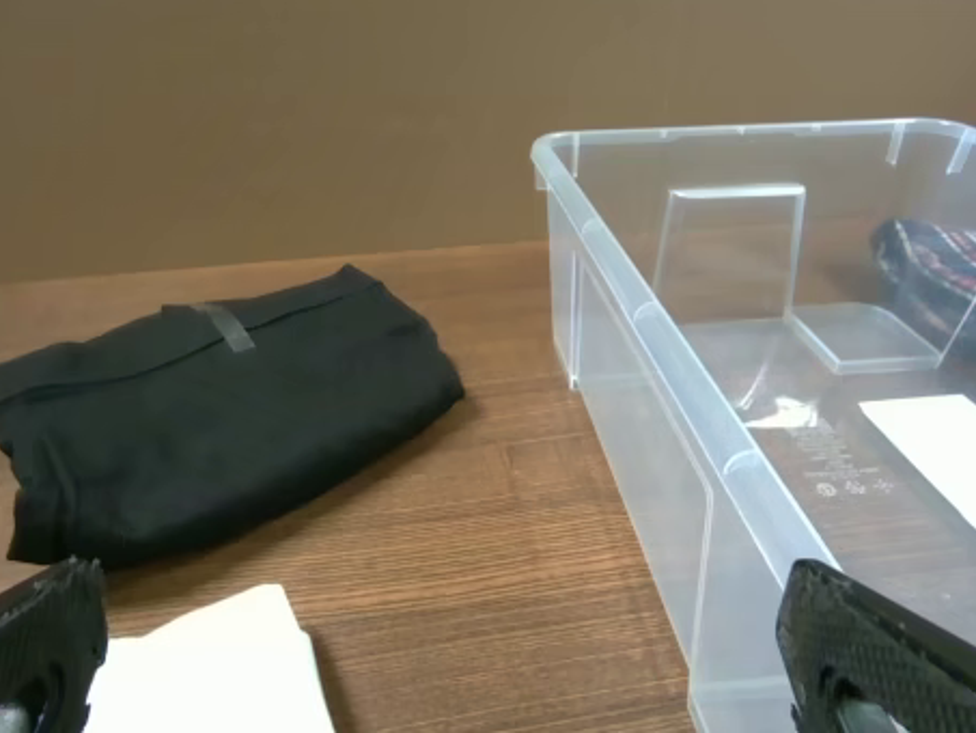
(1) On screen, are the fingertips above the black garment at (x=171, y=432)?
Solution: No.
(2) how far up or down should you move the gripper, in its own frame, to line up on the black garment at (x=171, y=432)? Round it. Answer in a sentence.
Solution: The gripper should go 12 centimetres down.
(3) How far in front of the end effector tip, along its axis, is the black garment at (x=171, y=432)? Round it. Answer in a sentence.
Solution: That'd be 22 centimetres.
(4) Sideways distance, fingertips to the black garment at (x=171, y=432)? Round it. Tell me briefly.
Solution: Estimate: 14 centimetres to the left.
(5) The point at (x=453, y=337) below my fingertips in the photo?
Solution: No.
